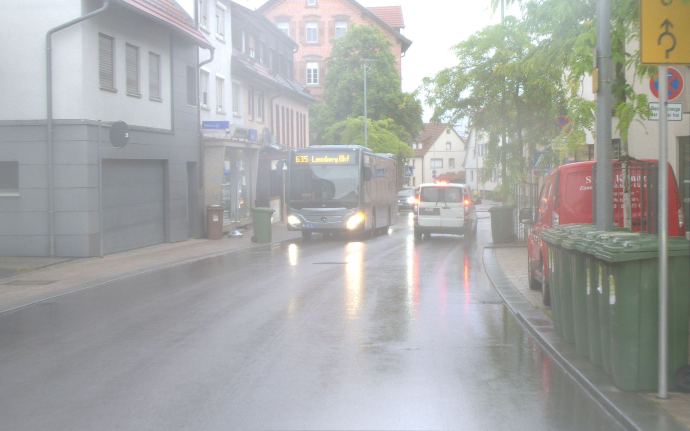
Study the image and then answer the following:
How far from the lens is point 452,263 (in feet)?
129

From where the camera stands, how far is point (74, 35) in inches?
1041

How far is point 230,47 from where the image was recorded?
43644mm

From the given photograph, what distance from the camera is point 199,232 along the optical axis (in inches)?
1491

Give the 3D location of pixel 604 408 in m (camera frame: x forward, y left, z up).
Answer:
(8.63, -1.84, -1.38)

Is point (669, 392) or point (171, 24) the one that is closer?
point (669, 392)

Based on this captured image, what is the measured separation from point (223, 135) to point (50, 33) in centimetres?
1587

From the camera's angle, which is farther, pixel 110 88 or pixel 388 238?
pixel 388 238

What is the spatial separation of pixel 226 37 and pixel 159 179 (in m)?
11.6

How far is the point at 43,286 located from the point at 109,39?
9421 millimetres

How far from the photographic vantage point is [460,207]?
1537 inches

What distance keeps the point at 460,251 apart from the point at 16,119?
55.2ft

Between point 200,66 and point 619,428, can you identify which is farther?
point 200,66

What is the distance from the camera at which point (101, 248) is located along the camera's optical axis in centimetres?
2661

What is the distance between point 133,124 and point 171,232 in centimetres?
791

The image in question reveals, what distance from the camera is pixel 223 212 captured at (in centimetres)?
3880

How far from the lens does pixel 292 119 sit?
59129mm

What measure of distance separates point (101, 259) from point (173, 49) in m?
9.82

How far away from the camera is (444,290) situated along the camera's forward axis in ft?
129

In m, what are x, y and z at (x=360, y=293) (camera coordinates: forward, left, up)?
(18.25, -0.26, -1.22)

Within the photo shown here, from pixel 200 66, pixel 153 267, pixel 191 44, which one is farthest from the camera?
pixel 200 66

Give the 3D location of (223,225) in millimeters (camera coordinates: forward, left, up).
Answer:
(38834, 3768, -439)

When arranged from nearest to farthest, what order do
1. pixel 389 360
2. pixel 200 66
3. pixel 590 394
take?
1. pixel 590 394
2. pixel 389 360
3. pixel 200 66
